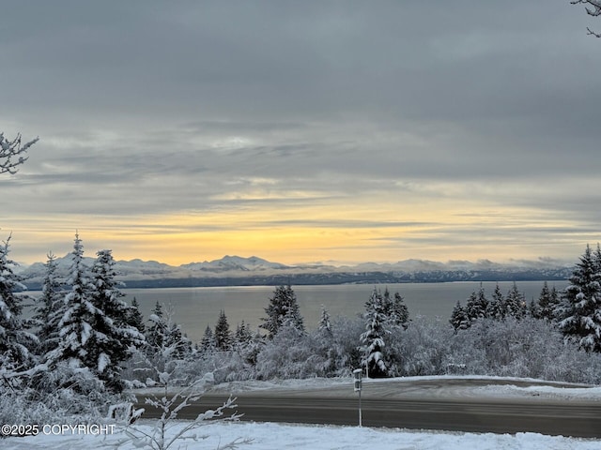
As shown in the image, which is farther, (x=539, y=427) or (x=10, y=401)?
(x=539, y=427)

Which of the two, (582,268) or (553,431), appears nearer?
(553,431)

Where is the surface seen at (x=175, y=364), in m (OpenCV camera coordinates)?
(-2.60, 2.90, 10.97)

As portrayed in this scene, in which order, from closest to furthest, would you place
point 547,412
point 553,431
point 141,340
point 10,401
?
1. point 10,401
2. point 553,431
3. point 547,412
4. point 141,340

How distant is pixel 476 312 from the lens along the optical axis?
67.7 meters

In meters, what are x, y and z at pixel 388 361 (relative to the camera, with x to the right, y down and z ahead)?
(6.70, 10.43, 40.31)

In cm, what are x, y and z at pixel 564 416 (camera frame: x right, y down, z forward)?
(911, 662, 1820)

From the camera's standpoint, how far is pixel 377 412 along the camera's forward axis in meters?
20.2

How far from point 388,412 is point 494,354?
25.4 m

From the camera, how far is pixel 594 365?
3550 cm

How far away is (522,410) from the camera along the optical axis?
19.9 metres

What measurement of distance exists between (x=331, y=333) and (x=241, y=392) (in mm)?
15387

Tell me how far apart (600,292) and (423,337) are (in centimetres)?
1395

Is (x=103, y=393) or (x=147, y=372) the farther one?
(x=147, y=372)

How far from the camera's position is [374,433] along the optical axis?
14.1 m

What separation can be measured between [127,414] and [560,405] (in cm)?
1797

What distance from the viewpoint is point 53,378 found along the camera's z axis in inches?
670

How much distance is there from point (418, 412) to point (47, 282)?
21966mm

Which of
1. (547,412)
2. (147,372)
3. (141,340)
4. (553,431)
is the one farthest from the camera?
(147,372)

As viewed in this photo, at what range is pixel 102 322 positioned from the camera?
24750 mm

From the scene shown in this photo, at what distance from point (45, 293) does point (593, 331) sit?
38296 millimetres

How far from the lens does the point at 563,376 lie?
3541cm

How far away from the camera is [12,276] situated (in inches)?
938
